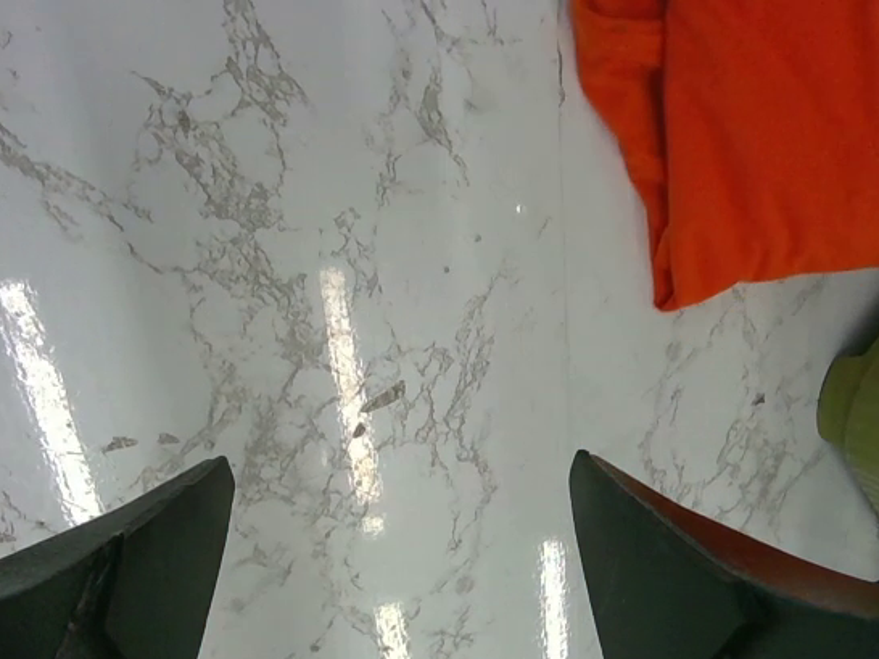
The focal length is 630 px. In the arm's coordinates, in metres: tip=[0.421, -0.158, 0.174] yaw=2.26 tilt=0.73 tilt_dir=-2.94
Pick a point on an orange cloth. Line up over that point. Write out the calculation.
Orange cloth: at (759, 113)
Where the gripper would land: (268, 350)
Error right in the picture ≈ 0.239 m
Error up in the picture ≈ 0.110 m
Picture right, in the arm's axes = (cos(yaw), sin(yaw)) = (cos(2.26), sin(2.26)) = (-0.636, 0.772)
Picture up, in the arm's axes = (-sin(yaw), cos(yaw)) = (-0.772, -0.636)
Move = error right × picture right + error up × picture up = 0.239 × (-0.636, 0.772) + 0.110 × (-0.772, -0.636) = (-0.237, 0.115) m
New position = tip + move = (0.421, -0.158) + (-0.237, 0.115) = (0.184, -0.043) m
Length of the move = √((-0.237)² + 0.115²) = 0.263 m
Lined up already (within 0.02 m)? 0.263 ≥ 0.02, so no
